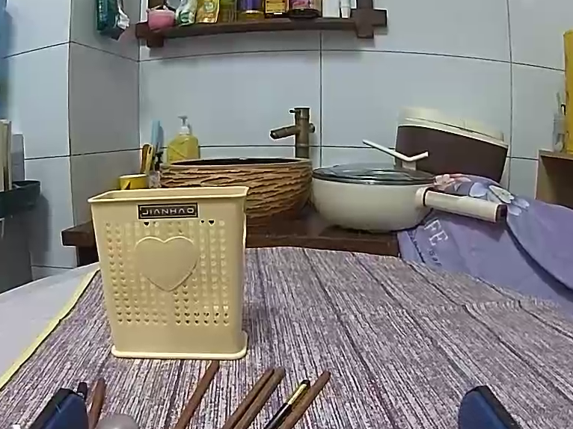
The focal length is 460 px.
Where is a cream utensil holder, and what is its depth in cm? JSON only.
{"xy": [172, 248], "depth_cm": 39.6}
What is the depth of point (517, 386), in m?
0.347
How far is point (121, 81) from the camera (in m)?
1.286
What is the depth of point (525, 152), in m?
1.242
